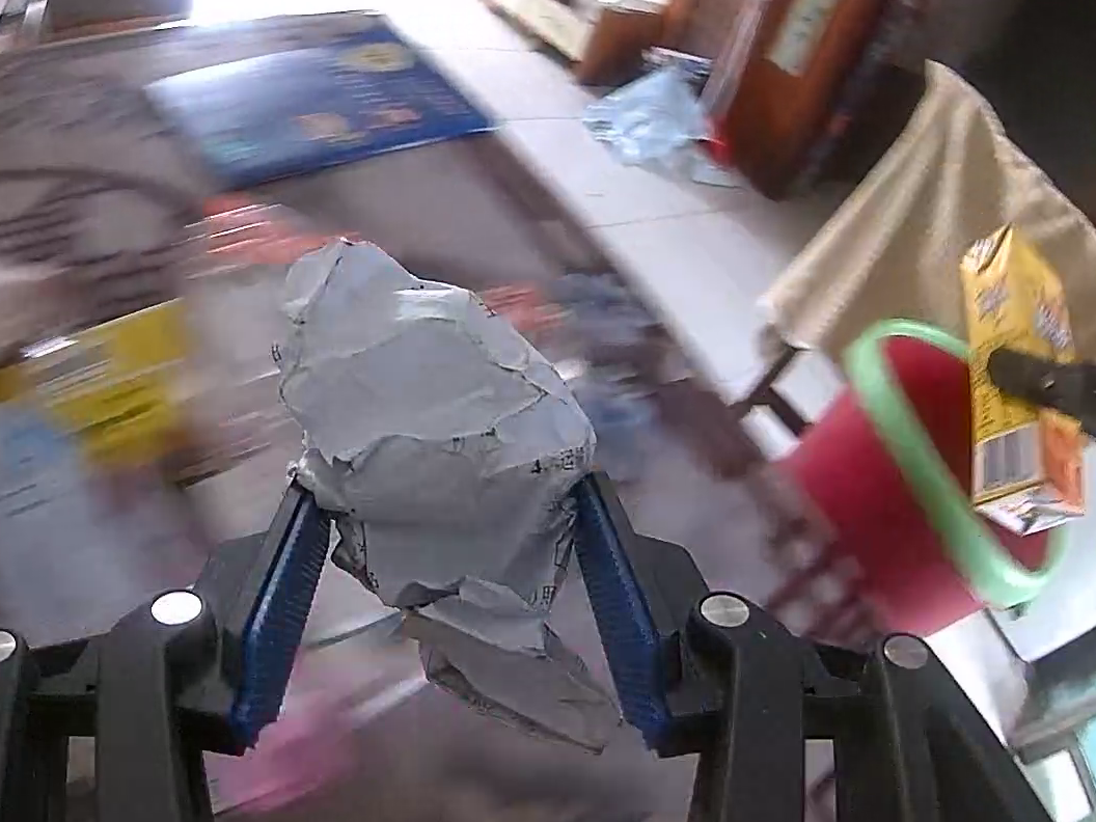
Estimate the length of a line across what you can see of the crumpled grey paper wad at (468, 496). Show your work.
Real size ≈ 4.3 cm
Endpoints: (333, 517), (583, 480)
Size in pixels = sqrt((583 - 333)^2 + (517 - 480)^2) = 253 px
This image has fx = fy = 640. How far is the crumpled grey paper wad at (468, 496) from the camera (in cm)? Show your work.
Distance = focal length * real size / size in pixels = 640 * 4.3 / 253 = 10.9 cm
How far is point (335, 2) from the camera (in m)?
2.551
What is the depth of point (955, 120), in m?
0.506
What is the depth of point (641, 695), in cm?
6.8
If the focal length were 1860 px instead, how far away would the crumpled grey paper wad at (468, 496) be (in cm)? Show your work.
Distance = focal length * real size / size in pixels = 1860 * 4.3 / 253 = 31.6 cm
